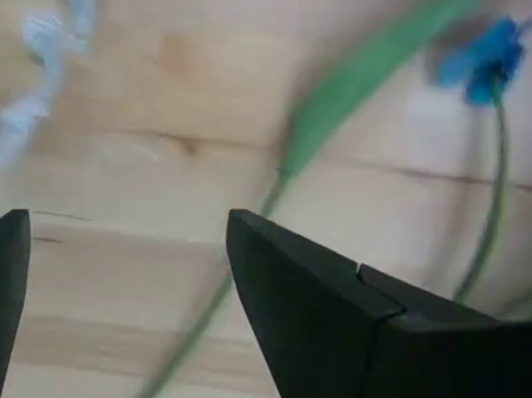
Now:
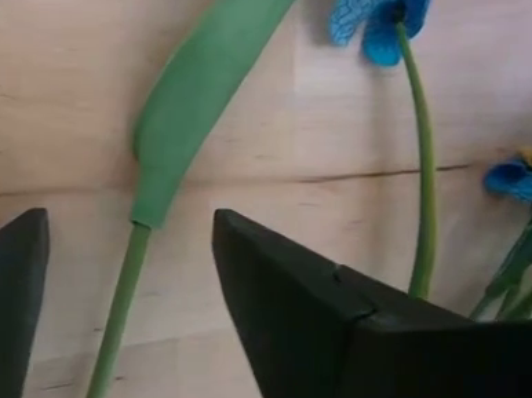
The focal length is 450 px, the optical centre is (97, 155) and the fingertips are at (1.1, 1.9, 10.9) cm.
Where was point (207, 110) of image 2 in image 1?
[336, 116]
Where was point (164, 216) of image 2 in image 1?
[300, 172]
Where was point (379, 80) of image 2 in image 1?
[476, 114]
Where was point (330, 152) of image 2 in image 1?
[429, 157]
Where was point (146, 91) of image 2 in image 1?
[299, 95]
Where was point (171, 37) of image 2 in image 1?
[324, 65]
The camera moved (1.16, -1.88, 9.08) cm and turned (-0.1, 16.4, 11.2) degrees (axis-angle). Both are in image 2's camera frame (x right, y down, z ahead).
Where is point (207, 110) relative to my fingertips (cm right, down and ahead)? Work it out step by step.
Same point in image 1: (336, 116)
Lens distortion: small, but the parallax is too slight for a reliable depth
Depth: about 10.3 cm
Right of the camera = (x - centre x) * depth / focal length = (207 - 97) * 10.3 / 450 = 2.5 cm
Down from the camera = (y - centre y) * depth / focal length = (110 - 155) * 10.3 / 450 = -1.0 cm
Offset = (right, down, depth) - fingertips = (2.5, -1.0, 10.3) - (1.1, 1.9, 10.9) = (1.4, -2.9, -0.6) cm
Would the fingertips close on that exact spot? no
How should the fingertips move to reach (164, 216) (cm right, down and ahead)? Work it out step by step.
Same point in image 1: (300, 172)
Lens distortion: small
With the camera's turn undone = (300, 172) rotated by (0.1, -16.4, -11.2) degrees = (159, 145)
Disparity in y = 145 - 216 = -71 px
Pixels from centre = 145 - 155 = -10 px
Depth = (focal length * move down - pixels from centre * move ahead) / disparity = (450 * (-1.88) - (-10) * 9.08) / (-71) = (-846 - (-90.8)) / (-71) = -755.2 / (-71) = 10.6 cm
Right of the camera = (x - centre x) * depth / focal length = (164 - 97) * 10.6 / 450 = 1.6 cm
Down from the camera = (y - centre y) * depth / focal length = (216 - 155) * 10.6 / 450 = 1.4 cm
Offset = (right, down, depth) - fingertips = (1.6, 1.4, 10.6) - (1.1, 1.9, 10.9) = (0.5, -0.5, -0.3) cm
Would the fingertips close on that exact spot? yes
